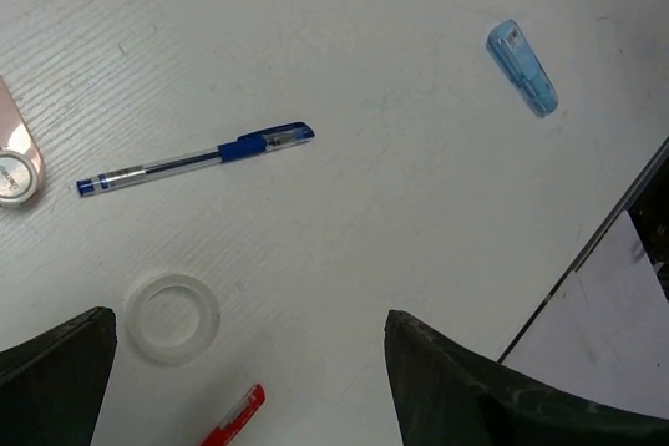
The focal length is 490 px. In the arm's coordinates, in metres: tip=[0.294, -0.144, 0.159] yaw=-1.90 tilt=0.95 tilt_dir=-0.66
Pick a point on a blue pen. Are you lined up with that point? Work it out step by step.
Blue pen: pixel (278, 137)
Where the gripper would land if lowered vertically: (154, 293)
Error right in the image ≈ 0.076 m
Error up in the image ≈ 0.097 m
Image right, in the arm's axes = (cos(yaw), sin(yaw)) = (cos(-1.90), sin(-1.90)) = (-0.323, -0.946)
Image up, in the arm's axes = (-sin(yaw), cos(yaw)) = (0.946, -0.323)
Move = error right · image right + error up · image up = 0.076 · (-0.323, -0.946) + 0.097 · (0.946, -0.323) = (0.067, -0.103) m
Goal = tip + move = (0.294, -0.144) + (0.067, -0.103) = (0.361, -0.247) m
Distance to move = √(0.067² + (-0.103)²) = 0.123 m
Lined up (within 0.02 m)? 0.123 ≥ 0.02, so no
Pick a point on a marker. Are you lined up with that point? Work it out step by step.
Marker: pixel (222, 435)
Where the gripper would land if lowered vertically: (154, 293)
Error right in the image ≈ 0.041 m
Error up in the image ≈ -0.089 m
Image right, in the arm's axes = (cos(yaw), sin(yaw)) = (cos(-1.90), sin(-1.90)) = (-0.323, -0.946)
Image up, in the arm's axes = (-sin(yaw), cos(yaw)) = (0.946, -0.323)
Move = error right · image right + error up · image up = 0.041 · (-0.323, -0.946) + (-0.089) · (0.946, -0.323) = (-0.097, -0.010) m
Goal = tip + move = (0.294, -0.144) + (-0.097, -0.010) = (0.197, -0.154) m
Distance to move = √((-0.097)² + (-0.010)²) = 0.098 m
Lined up (within 0.02 m)? 0.098 ≥ 0.02, so no
